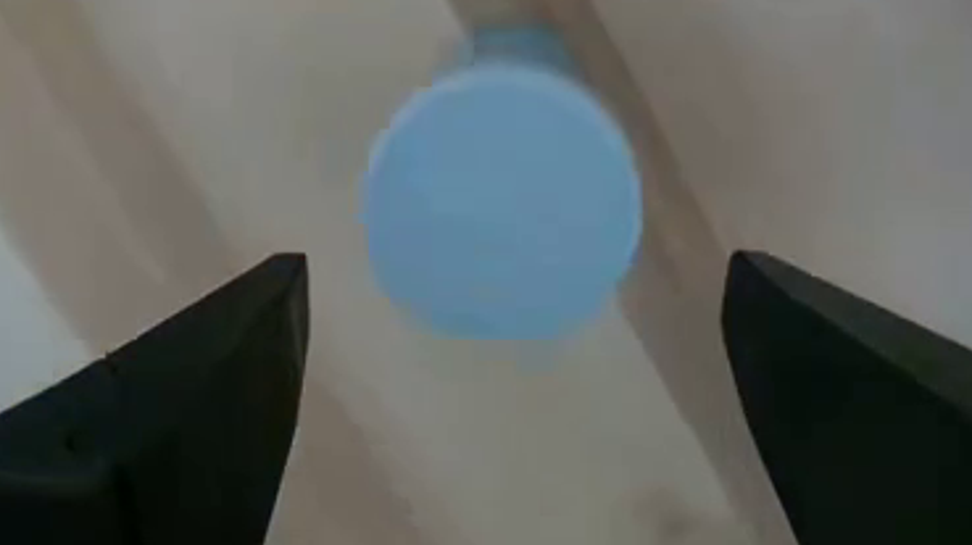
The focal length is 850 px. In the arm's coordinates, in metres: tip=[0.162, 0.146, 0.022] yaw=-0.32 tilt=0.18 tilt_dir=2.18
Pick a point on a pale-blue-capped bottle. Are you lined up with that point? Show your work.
Pale-blue-capped bottle: pixel (501, 204)
Spot straight below the gripper: (534, 215)
Gap right in the image ≈ -0.001 m
Gap up in the image ≈ 0.021 m
Image right, in the arm's axes = (cos(yaw), sin(yaw)) = (cos(-0.32), sin(-0.32)) = (0.949, -0.315)
Image up, in the arm's axes = (-sin(yaw), cos(yaw)) = (0.315, 0.949)
Move = gap right * image right + gap up * image up = -0.001 * (0.949, -0.315) + 0.021 * (0.315, 0.949) = (0.006, 0.020) m
Target = tip + move = (0.162, 0.146) + (0.006, 0.020) = (0.168, 0.166) m
Distance to move = sqrt(0.006^2 + 0.020^2) = 0.021 m
Lined up (within 0.02 m)? 0.021 >= 0.02, so no
